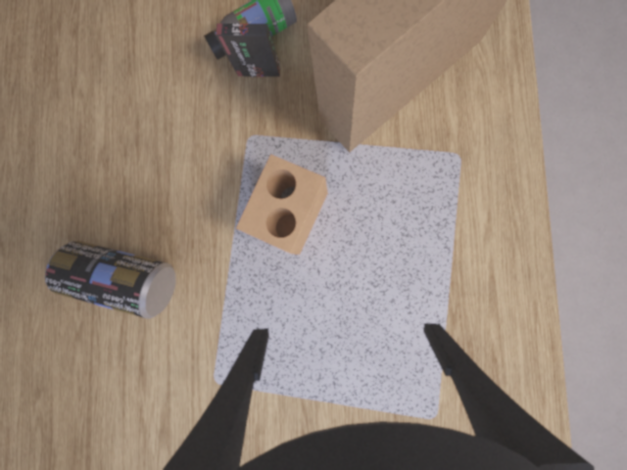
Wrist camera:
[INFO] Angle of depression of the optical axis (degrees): 83
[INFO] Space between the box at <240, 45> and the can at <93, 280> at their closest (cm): 25.4
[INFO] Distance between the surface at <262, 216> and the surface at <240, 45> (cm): 19.9
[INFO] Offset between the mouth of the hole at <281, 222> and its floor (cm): 4.9
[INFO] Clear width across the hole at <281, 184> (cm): 3.1
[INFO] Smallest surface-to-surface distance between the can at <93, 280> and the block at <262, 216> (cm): 10.3
